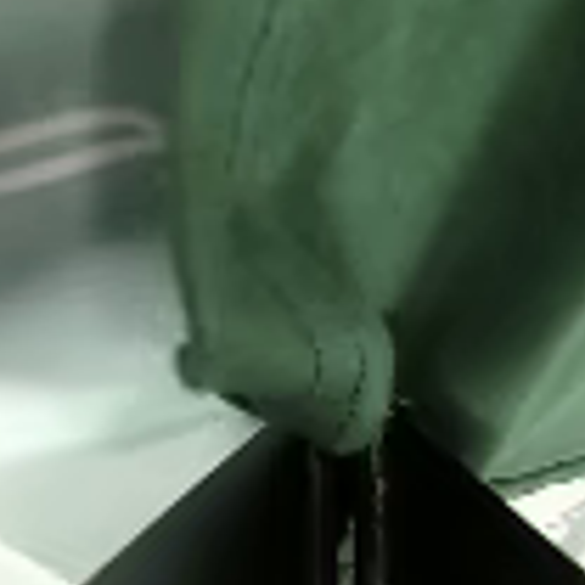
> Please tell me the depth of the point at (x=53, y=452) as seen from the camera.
0.154 metres
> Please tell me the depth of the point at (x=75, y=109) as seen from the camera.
0.112 metres
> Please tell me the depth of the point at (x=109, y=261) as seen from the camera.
0.130 metres
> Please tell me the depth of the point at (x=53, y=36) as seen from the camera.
0.105 metres
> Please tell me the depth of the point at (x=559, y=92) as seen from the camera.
0.148 metres
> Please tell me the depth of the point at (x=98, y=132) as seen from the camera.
0.115 metres
